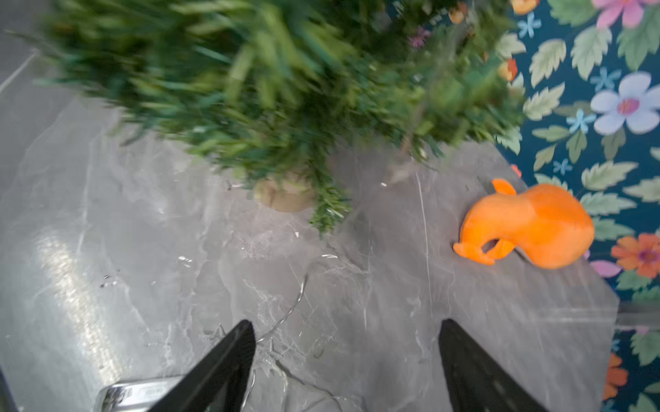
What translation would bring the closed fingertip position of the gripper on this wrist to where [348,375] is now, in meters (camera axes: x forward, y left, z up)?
(0.145, -0.007, -0.119)

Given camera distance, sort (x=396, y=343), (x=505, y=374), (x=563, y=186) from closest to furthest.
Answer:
1. (x=505, y=374)
2. (x=396, y=343)
3. (x=563, y=186)

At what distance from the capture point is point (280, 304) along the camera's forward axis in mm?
244

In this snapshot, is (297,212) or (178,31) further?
(297,212)

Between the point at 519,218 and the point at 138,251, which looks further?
the point at 519,218

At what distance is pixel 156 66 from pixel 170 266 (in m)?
0.204

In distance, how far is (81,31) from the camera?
0.243ft

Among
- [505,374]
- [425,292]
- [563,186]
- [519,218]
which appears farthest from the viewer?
[563,186]

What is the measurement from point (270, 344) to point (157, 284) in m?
0.119

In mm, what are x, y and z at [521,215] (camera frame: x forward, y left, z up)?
(338, -263, -20)

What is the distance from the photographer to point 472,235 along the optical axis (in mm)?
343

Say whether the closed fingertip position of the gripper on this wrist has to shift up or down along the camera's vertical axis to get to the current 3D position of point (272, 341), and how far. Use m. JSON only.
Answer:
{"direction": "down", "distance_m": 0.080}

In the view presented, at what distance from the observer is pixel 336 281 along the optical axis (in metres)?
0.274

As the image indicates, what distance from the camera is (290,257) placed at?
267 millimetres

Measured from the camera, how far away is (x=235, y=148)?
0.316ft

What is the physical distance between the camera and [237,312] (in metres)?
0.228

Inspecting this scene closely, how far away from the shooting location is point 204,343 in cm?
21.0

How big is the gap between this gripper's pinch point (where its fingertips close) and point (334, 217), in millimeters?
89

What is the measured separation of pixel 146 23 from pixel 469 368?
143 mm

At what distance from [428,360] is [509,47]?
1.760 feet

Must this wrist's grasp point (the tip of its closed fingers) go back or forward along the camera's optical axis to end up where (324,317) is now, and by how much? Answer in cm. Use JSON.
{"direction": "forward", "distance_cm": 15.9}

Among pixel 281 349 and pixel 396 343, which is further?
pixel 396 343

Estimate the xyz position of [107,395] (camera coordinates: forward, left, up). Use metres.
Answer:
(0.179, 0.181, -0.140)

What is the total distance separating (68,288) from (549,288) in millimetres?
624

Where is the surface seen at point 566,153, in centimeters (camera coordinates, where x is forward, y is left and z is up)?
(44.5, -43.6, 8.4)

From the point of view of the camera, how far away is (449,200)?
395 mm

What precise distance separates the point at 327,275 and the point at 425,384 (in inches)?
6.24
